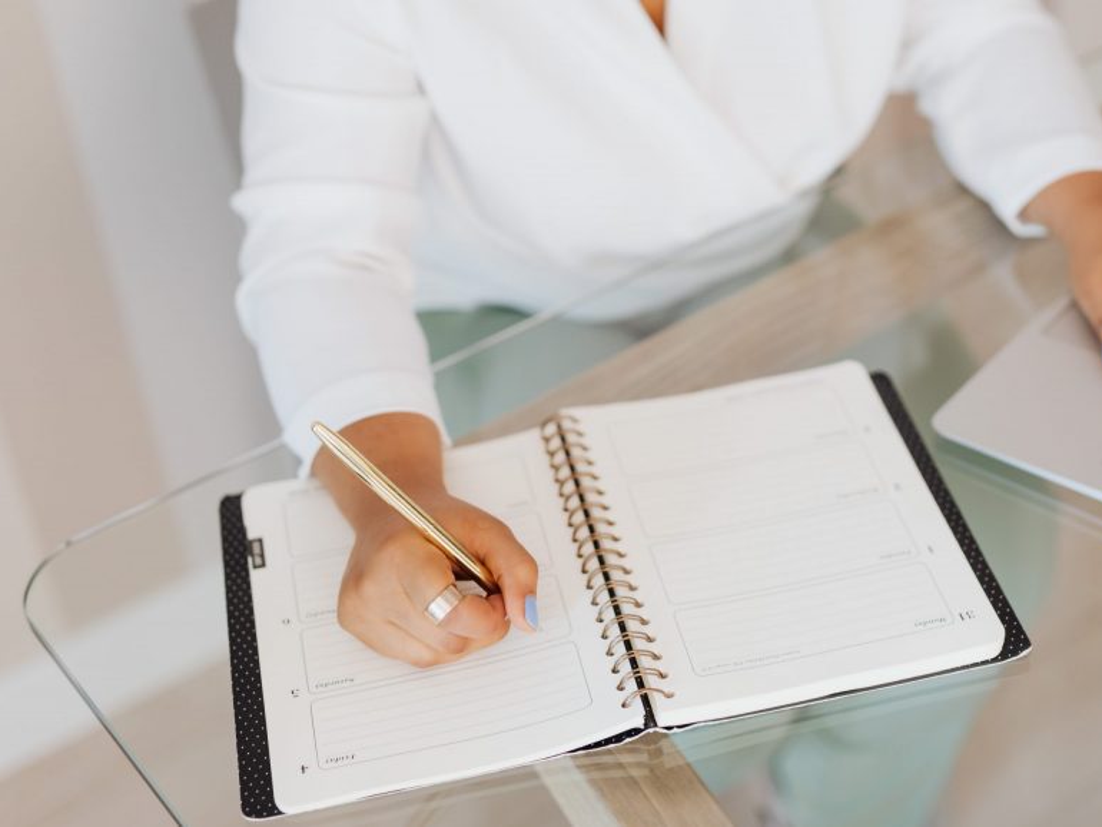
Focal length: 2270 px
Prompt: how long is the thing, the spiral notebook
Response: 14.2 inches

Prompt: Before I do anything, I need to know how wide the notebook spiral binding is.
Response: 1.0 inches

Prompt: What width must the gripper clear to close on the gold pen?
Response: 0.3 inches

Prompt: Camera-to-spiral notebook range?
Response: 43.4 inches

